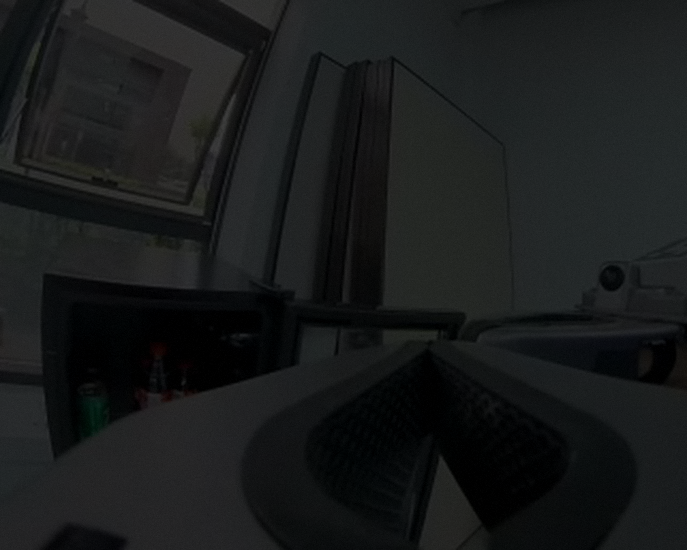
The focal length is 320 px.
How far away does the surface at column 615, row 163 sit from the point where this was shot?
Around 1039 mm.
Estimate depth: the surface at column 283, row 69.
The camera is 1055 mm from the surface at column 283, row 69.
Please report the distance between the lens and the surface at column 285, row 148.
1101 mm from the camera.
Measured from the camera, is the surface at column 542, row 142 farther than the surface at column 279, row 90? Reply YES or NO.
YES.
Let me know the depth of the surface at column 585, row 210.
Estimated at 1163 mm.
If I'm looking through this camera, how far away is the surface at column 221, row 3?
About 1021 mm.
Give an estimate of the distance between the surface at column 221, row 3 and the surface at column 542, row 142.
Estimated: 1603 mm.
